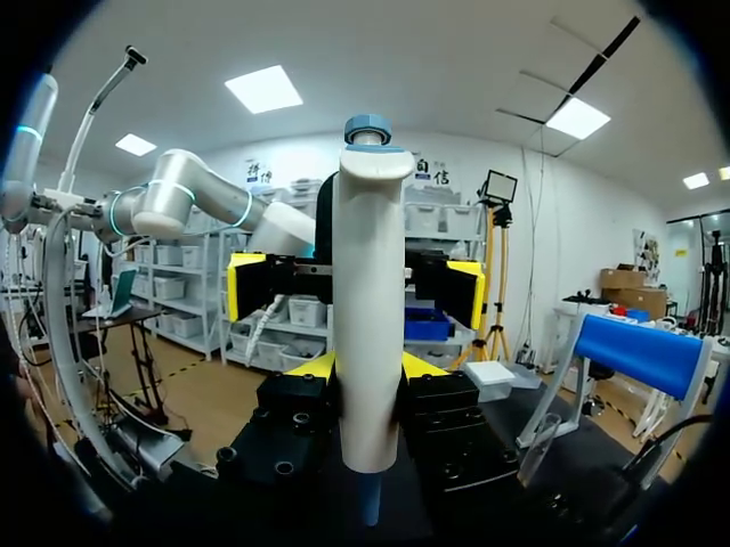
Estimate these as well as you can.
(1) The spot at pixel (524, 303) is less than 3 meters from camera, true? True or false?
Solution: true
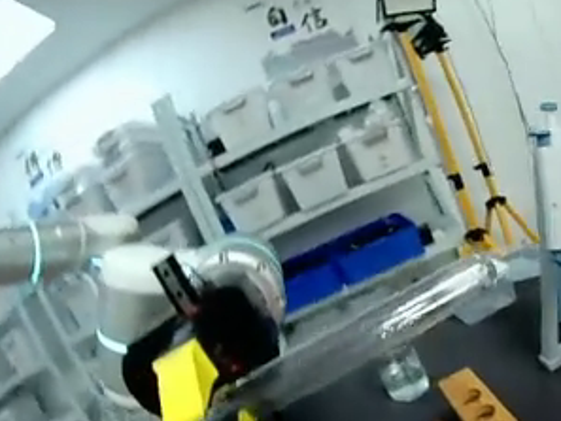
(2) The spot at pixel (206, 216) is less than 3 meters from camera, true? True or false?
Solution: true
